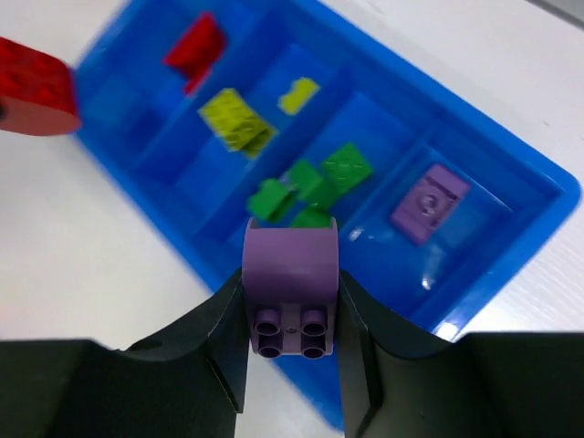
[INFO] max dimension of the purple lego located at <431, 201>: 5.6 cm
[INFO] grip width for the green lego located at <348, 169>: 3.0 cm
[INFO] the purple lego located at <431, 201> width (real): 3.4 cm
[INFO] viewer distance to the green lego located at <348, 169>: 28.8 cm
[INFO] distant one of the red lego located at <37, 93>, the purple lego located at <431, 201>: The purple lego
